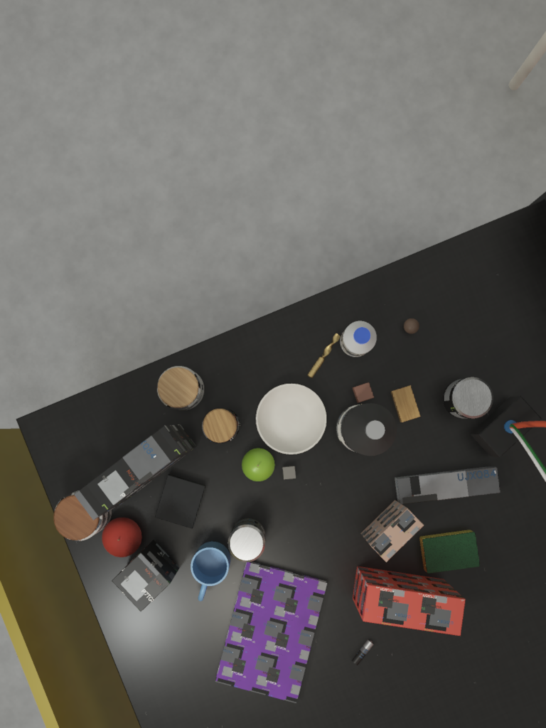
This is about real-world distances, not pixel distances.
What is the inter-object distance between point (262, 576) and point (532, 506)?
52.8 centimetres

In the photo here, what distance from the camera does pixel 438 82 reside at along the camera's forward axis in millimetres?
2696

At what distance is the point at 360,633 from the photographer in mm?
1905

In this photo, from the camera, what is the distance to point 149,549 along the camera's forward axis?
1812 mm

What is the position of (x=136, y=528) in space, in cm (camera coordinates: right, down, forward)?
(-25.1, 30.4, 186.9)

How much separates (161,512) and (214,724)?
0.409m

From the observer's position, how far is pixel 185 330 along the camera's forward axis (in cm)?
265.7

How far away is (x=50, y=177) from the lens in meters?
2.679

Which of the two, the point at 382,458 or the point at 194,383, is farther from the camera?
the point at 382,458

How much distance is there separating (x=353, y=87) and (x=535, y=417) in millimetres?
1221

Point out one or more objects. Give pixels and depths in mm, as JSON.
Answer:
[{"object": "bottle", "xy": [358, 338], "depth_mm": 1801}, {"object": "jar", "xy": [220, 425], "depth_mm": 1787}]

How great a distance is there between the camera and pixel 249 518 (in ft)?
6.265

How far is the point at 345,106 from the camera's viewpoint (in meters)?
2.691

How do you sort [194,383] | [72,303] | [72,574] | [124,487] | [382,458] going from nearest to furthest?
[124,487]
[194,383]
[382,458]
[72,574]
[72,303]

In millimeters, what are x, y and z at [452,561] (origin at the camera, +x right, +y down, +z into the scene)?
(332, 365, 1873)

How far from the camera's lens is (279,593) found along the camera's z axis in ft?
6.190

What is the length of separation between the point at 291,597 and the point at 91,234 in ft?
3.991

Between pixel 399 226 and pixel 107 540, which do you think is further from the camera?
pixel 399 226
